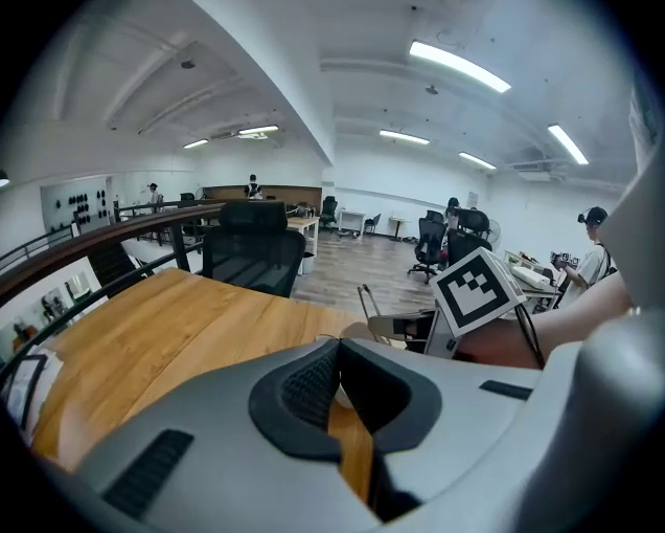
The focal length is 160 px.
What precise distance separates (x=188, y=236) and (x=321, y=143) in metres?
3.014

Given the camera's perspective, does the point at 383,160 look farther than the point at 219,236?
Yes

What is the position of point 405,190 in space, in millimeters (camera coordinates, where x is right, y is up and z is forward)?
(2265, 2385, 4369)

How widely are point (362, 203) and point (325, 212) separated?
3.939ft

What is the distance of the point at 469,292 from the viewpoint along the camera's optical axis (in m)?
0.126

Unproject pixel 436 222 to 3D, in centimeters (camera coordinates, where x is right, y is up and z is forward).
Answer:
(148.4, 62.6, 196.4)

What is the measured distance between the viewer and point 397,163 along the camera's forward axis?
159.34 inches

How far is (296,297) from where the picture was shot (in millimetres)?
1711

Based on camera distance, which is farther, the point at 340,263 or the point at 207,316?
the point at 340,263

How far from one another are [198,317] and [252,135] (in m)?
4.887

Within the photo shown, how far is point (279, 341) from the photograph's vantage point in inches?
13.65

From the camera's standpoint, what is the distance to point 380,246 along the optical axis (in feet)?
13.134

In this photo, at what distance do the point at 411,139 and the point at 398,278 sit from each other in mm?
3244

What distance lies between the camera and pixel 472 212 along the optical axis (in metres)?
0.844

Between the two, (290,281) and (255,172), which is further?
(255,172)

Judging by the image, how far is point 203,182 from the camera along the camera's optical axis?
15.069 feet

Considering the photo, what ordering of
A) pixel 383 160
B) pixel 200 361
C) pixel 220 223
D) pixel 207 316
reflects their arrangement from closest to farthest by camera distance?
pixel 200 361 → pixel 207 316 → pixel 220 223 → pixel 383 160

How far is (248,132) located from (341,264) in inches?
162.04

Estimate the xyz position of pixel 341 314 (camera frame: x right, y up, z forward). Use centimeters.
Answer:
(2.7, -14.8, 47.2)

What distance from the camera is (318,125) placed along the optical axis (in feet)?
7.265

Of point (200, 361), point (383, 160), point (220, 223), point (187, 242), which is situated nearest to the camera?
point (200, 361)

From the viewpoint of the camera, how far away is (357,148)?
13.089 ft

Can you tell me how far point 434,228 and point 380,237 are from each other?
308.3 centimetres
